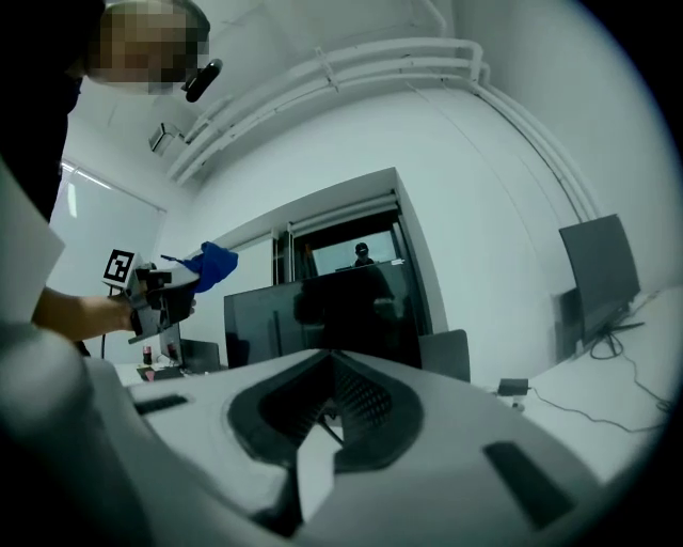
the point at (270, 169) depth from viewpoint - 107.0 centimeters
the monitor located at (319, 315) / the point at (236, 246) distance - 114.4 centimeters
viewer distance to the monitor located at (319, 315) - 39.7 centimeters
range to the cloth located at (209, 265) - 24.1 centimeters
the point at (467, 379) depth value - 35.4 centimeters
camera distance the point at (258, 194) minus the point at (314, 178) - 15.1 centimeters
